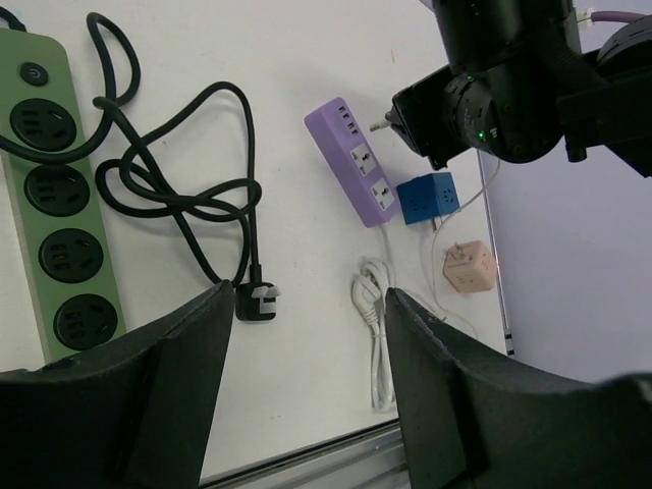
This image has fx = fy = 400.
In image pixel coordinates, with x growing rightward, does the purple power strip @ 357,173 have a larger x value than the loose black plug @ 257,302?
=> yes
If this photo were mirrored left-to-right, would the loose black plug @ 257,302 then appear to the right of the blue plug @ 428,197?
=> yes
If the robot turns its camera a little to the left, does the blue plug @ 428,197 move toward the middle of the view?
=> no
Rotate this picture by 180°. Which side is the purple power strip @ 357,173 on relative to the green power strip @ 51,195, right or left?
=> left
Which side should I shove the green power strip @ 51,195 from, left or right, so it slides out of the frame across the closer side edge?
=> right
